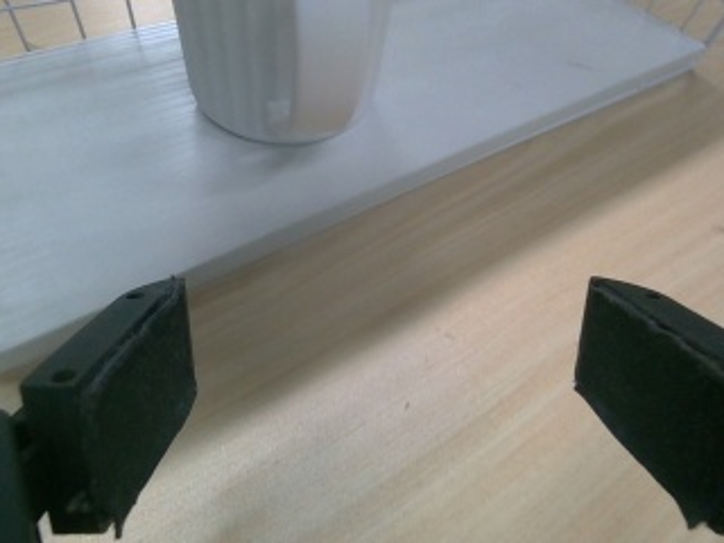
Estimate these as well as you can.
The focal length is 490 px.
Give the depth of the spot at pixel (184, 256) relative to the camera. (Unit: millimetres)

164 mm

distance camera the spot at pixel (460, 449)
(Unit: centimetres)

15.5 cm

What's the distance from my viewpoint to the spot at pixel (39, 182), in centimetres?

17.6 cm

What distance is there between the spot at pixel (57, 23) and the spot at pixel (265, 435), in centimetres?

24.7 cm

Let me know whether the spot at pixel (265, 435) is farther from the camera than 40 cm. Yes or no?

no

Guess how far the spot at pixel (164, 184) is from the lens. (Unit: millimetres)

183 mm

